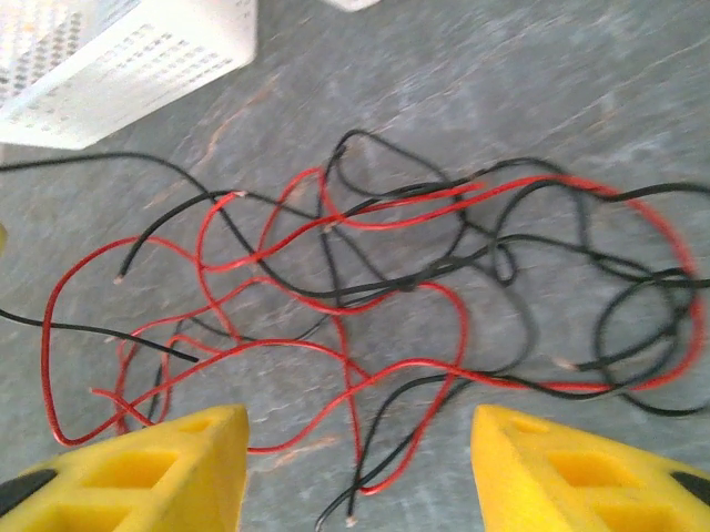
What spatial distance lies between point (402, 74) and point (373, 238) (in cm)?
10.9

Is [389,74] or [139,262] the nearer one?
[389,74]

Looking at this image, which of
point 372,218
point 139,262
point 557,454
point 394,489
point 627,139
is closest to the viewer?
point 557,454

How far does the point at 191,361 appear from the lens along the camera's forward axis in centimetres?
34.0

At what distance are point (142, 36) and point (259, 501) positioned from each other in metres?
0.316

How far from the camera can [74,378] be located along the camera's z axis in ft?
1.388

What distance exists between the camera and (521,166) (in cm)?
23.1

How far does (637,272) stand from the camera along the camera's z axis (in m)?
0.196

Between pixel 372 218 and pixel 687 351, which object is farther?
pixel 372 218

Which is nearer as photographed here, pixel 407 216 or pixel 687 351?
pixel 687 351

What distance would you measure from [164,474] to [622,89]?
0.807 feet

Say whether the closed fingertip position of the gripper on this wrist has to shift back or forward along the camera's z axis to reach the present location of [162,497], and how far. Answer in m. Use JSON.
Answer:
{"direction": "back", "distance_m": 0.036}

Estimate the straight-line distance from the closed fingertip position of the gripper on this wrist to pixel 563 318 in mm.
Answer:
151

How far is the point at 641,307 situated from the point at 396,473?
0.149 metres

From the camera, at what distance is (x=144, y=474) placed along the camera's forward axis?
7.2 cm

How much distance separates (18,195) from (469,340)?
62.6 centimetres

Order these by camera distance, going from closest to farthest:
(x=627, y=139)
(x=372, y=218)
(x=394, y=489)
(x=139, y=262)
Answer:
1. (x=627, y=139)
2. (x=394, y=489)
3. (x=372, y=218)
4. (x=139, y=262)

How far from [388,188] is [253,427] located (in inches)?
7.29

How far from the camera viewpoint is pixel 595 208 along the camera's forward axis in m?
0.209

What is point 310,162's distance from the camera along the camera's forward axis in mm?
310

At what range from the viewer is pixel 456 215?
246mm

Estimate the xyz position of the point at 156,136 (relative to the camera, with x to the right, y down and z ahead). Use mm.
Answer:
(-196, -122, 418)

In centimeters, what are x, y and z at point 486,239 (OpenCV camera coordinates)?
(6.9, -1.2, 23.4)

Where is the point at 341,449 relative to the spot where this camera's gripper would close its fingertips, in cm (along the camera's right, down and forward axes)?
(-1.1, 7.7, 16.6)

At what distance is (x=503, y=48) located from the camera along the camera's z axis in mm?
247

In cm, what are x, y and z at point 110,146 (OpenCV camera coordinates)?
(-26.7, -12.4, 46.2)

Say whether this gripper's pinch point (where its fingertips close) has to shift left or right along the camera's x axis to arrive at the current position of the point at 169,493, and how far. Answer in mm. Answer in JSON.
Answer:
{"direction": "left", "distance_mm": 26}
